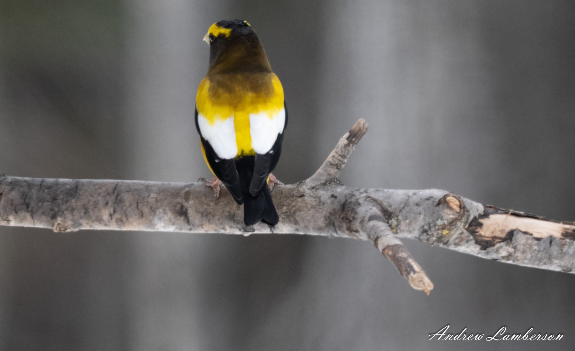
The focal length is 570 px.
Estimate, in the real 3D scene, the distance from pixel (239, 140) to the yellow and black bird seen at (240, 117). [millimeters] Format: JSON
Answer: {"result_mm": 18}
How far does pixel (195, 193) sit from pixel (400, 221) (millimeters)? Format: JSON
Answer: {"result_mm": 171}
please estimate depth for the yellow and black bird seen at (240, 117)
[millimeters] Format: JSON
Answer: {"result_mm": 448}
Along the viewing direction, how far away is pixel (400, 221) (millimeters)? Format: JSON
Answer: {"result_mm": 436}
